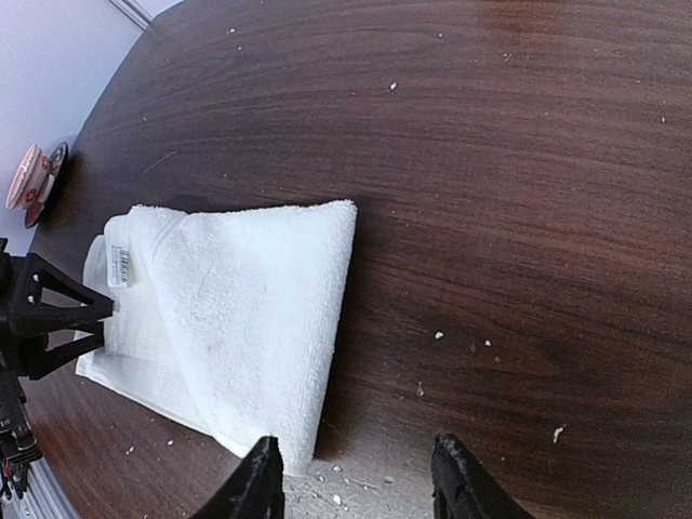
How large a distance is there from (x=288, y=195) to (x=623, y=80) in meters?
0.209

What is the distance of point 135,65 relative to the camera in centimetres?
46.6

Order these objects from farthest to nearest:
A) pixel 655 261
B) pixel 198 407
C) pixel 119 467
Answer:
1. pixel 119 467
2. pixel 198 407
3. pixel 655 261

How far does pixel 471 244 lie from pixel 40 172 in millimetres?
598

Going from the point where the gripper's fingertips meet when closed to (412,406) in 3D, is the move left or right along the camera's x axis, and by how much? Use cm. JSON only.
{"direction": "right", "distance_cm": 2.5}

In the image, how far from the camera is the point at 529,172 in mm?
157

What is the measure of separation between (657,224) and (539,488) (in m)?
0.123

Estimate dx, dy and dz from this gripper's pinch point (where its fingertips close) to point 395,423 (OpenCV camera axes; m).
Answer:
(0.017, 0.018, 0.055)

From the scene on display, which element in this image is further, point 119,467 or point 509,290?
point 119,467

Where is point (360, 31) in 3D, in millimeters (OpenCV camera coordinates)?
(7, -172, 244)

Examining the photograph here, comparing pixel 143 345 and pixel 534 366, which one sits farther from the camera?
pixel 143 345

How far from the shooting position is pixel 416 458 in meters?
0.138

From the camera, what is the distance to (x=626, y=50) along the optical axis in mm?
150

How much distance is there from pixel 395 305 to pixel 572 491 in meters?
0.115

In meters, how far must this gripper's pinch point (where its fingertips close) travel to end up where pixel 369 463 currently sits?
0.066

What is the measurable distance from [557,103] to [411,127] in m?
0.083

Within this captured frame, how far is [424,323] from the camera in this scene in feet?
0.516

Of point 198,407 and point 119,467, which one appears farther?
point 119,467

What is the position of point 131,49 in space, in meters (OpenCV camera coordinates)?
(-0.415, -0.393, 0.529)

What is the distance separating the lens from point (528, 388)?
129mm

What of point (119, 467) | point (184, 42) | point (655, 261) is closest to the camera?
point (655, 261)

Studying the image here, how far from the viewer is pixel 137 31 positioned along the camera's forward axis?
57.3cm

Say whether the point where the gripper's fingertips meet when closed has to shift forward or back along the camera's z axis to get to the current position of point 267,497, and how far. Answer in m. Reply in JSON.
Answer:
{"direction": "back", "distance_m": 0.018}

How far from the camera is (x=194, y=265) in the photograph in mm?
187

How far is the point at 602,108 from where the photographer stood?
14.9 centimetres

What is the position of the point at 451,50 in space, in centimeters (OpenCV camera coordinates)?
(6.3, -13.1, 20.1)

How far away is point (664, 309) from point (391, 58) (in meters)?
0.213
